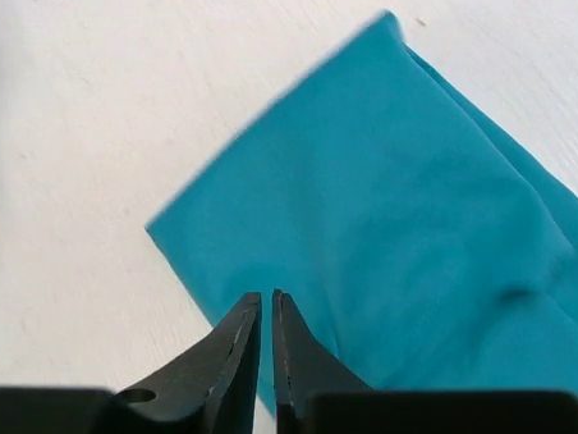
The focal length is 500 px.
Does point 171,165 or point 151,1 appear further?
point 151,1

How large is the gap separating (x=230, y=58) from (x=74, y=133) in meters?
0.125

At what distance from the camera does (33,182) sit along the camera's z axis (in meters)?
0.358

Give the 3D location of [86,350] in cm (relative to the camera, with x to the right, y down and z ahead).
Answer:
(-12.8, 8.4, 30.9)

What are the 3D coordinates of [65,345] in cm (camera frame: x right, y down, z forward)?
(-14.3, 8.2, 31.3)

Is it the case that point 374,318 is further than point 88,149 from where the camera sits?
No

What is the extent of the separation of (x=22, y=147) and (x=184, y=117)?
5.13 inches

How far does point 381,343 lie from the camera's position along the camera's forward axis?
0.248m

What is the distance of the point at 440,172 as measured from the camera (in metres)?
0.263

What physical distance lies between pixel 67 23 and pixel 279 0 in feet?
0.563

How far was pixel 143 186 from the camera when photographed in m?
0.334

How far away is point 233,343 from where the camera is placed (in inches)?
3.97

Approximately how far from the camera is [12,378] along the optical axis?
0.315 m

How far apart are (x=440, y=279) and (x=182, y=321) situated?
153mm

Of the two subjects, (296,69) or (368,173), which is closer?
(368,173)

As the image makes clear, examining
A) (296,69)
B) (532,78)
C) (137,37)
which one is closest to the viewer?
(532,78)

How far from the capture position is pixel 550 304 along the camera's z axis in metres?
0.246

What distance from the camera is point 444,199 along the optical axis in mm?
256

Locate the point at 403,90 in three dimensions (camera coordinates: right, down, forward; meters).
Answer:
(0.064, -0.070, 0.282)

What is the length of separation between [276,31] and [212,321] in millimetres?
198

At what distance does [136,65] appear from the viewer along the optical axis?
0.367 metres

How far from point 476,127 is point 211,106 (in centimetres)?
16.9

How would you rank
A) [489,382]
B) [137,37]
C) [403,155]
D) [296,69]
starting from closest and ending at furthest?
1. [489,382]
2. [403,155]
3. [296,69]
4. [137,37]
